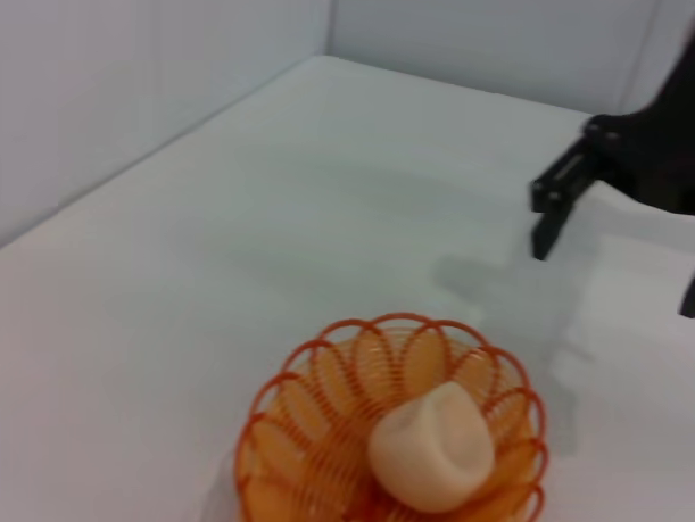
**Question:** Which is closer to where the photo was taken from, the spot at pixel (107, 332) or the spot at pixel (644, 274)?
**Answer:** spot at pixel (107, 332)

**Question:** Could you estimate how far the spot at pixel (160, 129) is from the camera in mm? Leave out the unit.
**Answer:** 629

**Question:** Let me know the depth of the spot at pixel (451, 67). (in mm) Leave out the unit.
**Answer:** 931

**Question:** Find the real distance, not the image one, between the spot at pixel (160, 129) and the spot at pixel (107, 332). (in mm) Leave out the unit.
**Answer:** 255

